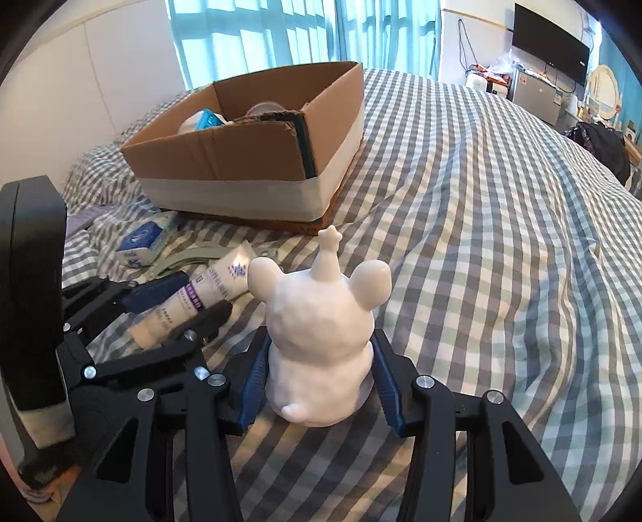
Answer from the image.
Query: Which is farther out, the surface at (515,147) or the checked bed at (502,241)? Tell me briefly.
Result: Looks like the surface at (515,147).
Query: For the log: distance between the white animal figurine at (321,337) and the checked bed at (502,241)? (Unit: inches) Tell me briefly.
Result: Roughly 6.6 inches.
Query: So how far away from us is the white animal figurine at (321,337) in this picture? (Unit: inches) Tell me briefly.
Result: 3.2 inches.
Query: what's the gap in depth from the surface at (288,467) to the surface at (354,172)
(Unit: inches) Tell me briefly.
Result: 6.7 inches.
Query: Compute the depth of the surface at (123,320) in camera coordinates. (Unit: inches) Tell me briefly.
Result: Depth: 6.3 inches.
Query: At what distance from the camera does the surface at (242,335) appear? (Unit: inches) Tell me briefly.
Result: Around 6.2 inches.
